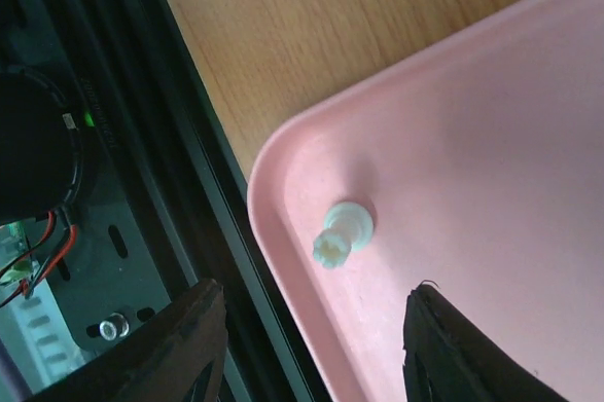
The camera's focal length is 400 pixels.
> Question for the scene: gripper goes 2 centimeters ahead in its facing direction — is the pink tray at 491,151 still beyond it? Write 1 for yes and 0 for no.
1
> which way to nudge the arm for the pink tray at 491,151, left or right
Right, as far as I can tell.
